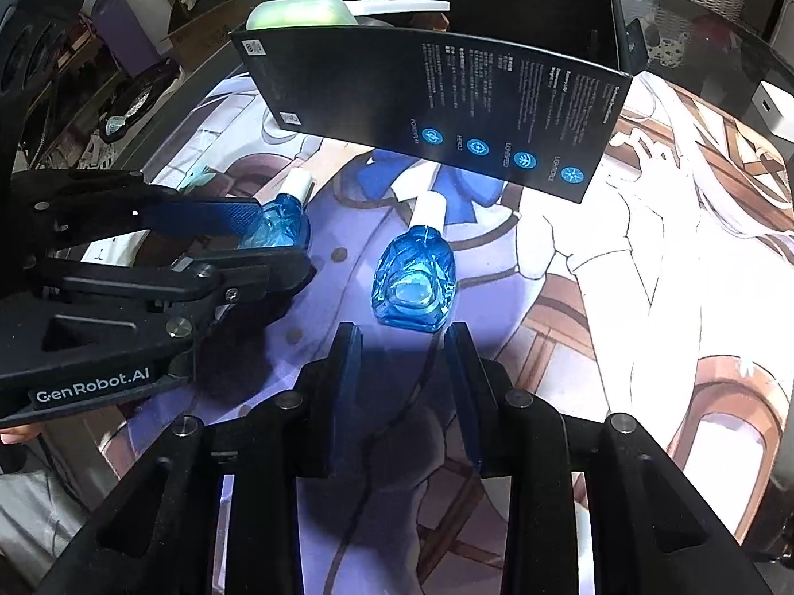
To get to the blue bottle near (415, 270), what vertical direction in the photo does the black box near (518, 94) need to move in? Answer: Down.
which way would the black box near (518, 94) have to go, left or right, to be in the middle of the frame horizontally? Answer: Left.
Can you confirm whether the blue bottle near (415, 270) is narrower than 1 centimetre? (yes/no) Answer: No.
